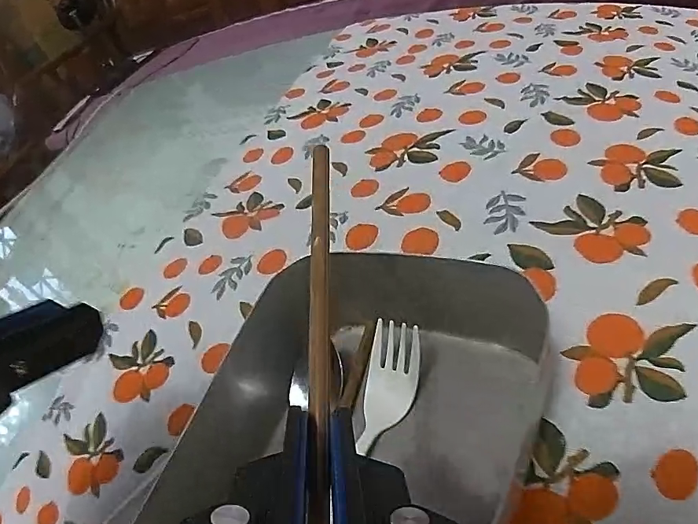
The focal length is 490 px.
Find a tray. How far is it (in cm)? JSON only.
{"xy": [467, 432], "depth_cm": 19.1}
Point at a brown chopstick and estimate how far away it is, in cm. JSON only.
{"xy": [318, 300], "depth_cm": 14.1}
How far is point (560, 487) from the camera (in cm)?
16.2
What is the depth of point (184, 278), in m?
0.344
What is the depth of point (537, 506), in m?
0.162
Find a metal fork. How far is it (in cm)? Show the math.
Pixel: (392, 378)
Edges: (382, 432), (402, 324)
Apparent span = √((402 − 382)² + (432 − 324)²) = 110 px
Actual span ≈ 4.8 cm
Depth = focal length × actual span ÷ apparent span = 490 × 4.8 ÷ 110 = 21.4 cm
